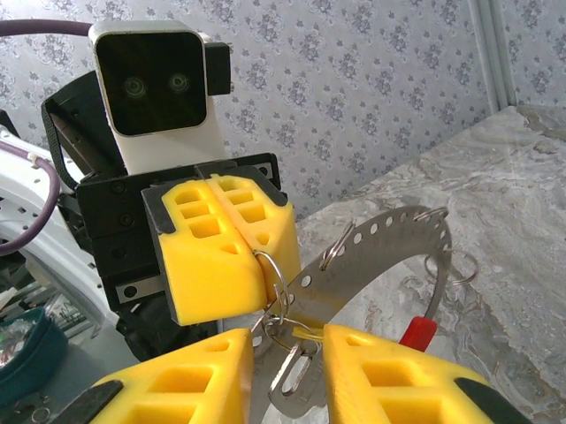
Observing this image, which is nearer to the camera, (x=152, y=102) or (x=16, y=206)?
(x=152, y=102)

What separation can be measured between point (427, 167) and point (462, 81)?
239 mm

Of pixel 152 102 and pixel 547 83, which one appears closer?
pixel 152 102

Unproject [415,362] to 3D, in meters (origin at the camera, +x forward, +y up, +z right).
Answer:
(0.070, -0.031, 0.027)

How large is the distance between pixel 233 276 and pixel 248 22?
2.097 feet

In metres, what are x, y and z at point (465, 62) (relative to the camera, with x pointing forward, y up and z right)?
(0.735, 0.323, 0.390)

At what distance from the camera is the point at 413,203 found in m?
0.593

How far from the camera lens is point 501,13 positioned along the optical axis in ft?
2.223

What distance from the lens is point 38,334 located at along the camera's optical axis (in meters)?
0.657

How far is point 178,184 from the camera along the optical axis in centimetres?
14.4

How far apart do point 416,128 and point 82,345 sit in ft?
2.794

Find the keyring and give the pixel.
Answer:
(336, 247)

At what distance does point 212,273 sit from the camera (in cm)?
10.8

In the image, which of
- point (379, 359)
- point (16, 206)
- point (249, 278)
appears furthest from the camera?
point (16, 206)

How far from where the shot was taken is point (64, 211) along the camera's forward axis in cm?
28.7

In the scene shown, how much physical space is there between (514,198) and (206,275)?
1.709 ft

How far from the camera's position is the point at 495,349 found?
0.330 meters

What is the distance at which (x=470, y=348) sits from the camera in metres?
0.342

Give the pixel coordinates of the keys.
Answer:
(302, 402)
